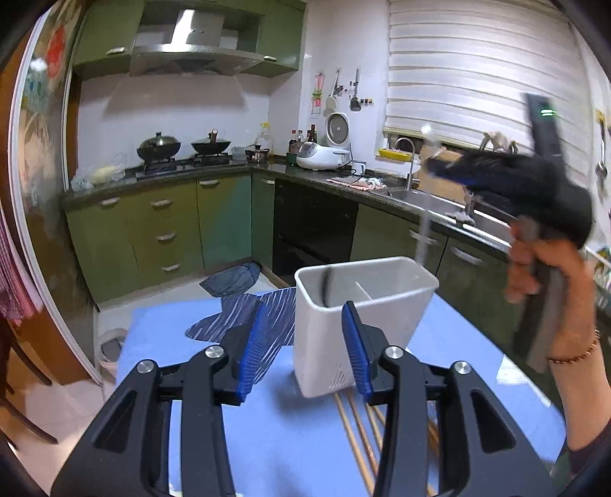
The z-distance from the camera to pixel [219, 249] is 164 centimeters.
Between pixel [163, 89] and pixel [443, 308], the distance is 212 centimeters.
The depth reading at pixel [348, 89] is 140 centimeters.
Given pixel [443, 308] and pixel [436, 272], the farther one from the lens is pixel [436, 272].
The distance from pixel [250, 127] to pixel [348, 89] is 97 centimeters.
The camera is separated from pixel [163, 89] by 126 centimeters.
